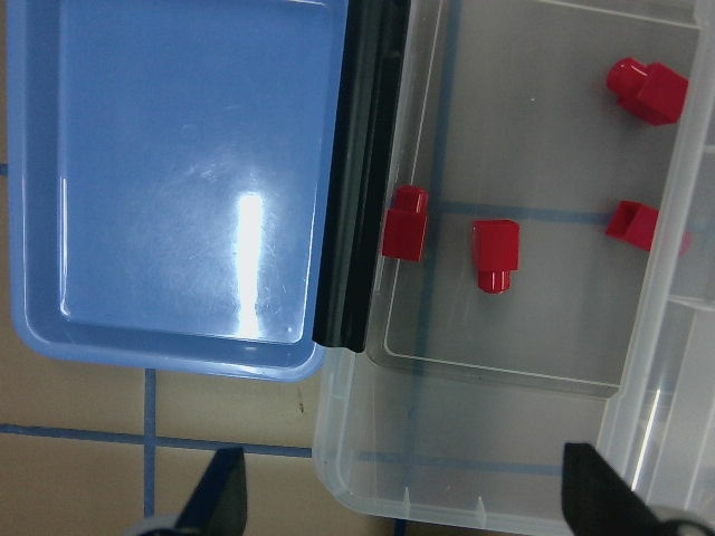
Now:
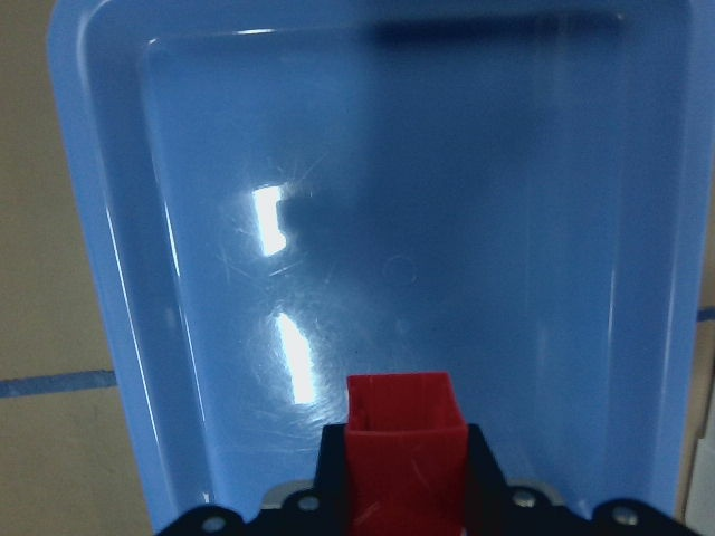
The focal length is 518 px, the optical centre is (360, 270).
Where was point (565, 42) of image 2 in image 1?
[296, 18]
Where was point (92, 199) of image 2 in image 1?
[15, 48]
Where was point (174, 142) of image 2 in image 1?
[72, 33]
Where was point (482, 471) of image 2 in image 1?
on the gripper
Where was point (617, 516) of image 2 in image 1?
on the gripper
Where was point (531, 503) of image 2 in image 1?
on the gripper
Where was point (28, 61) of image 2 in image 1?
out of view
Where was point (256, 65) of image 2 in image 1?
out of view
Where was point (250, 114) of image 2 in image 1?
[116, 25]
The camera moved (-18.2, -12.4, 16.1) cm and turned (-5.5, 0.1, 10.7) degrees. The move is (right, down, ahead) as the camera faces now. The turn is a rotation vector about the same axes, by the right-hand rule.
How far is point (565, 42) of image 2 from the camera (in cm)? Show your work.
In image 1: (296, 18)
Lens distortion: small
Corrected for the turn = (296, 18) rotated by (5.5, -0.1, -10.7) degrees = (239, -29)
Disparity in x = 239 - 565 = -326 px
Pixels from centre = 239 - 360 = -121 px
Depth = (focal length * move right - pixels from centre * move ahead) / disparity = (518 * (-18.2) - (-121) * 16.1) / (-326) = (-9427.6 - (-1948.1)) / (-326) = -7479.5 / (-326) = 22.9 cm
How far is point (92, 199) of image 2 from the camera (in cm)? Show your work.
In image 1: (15, 48)
Lens distortion: small
Corrected for the turn = (15, 48) rotated by (5.5, -0.1, -10.7) degrees = (-42, 59)
Disparity in y = 59 - 199 = -140 px
Pixels from centre = 59 - 270 = -211 px
Depth = (focal length * move down - pixels from centre * move ahead) / disparity = (518 * (-12.4) - (-211) * 16.1) / (-140) = (-6423.2 - (-3397.1)) / (-140) = -3026.1 / (-140) = 21.6 cm
